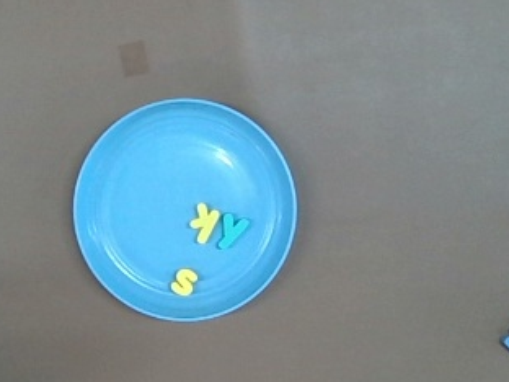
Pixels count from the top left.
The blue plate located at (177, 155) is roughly 7.8 inches across.
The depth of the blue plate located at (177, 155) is 22.6 inches.
